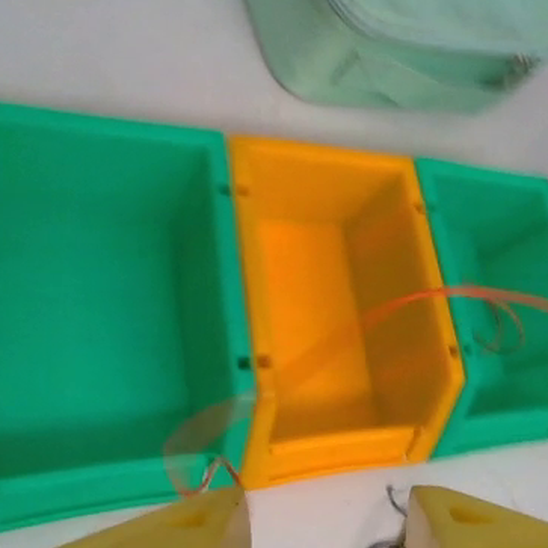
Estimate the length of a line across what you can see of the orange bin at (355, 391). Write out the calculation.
Physical size ~ 17.9 cm
Opposite edges: (342, 150), (354, 469)
Size in the image = sqrt((354 - 342)**2 + (469 - 150)**2) = 319 px
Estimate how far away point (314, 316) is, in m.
0.385
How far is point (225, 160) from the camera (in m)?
0.303
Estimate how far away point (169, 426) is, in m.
0.321
